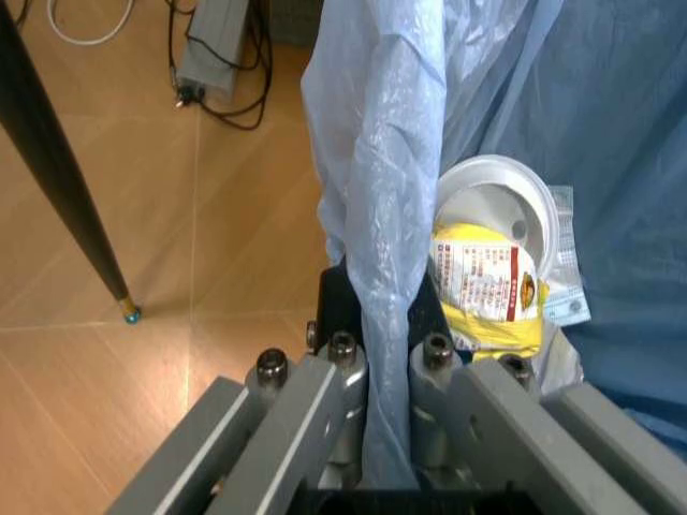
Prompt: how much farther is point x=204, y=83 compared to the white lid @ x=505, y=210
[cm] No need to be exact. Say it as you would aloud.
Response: seventy-one centimetres

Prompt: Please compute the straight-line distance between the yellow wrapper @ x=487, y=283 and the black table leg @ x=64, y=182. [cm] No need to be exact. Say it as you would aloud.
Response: forty-nine centimetres

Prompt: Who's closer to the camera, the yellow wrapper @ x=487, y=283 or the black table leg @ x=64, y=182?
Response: the yellow wrapper

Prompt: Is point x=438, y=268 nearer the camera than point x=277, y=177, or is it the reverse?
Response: point x=438, y=268

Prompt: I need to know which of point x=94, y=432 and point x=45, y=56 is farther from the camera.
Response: point x=45, y=56

